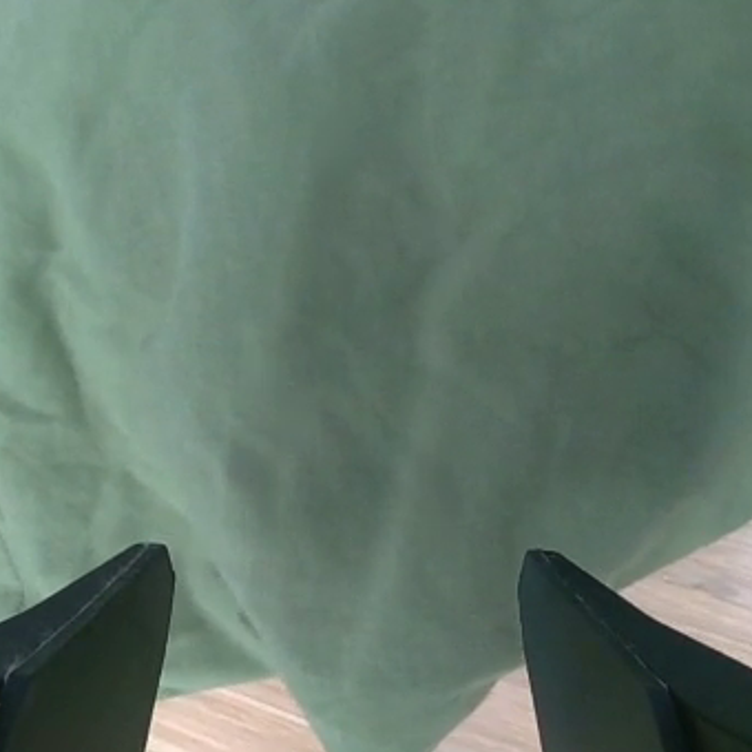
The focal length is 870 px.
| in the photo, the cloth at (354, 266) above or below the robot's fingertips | above |
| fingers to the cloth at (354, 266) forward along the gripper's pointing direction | 0.051 meters |
